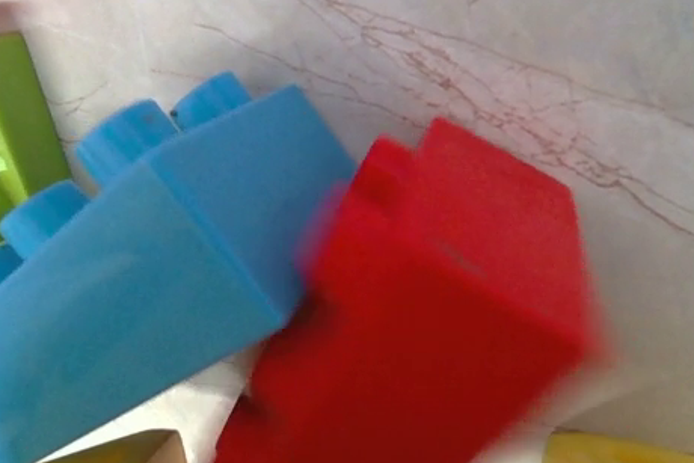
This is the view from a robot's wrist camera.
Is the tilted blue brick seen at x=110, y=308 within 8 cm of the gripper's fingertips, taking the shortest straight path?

yes

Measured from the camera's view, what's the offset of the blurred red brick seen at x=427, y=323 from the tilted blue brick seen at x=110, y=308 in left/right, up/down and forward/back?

3.0 cm right / 0.0 cm down / 0.9 cm back

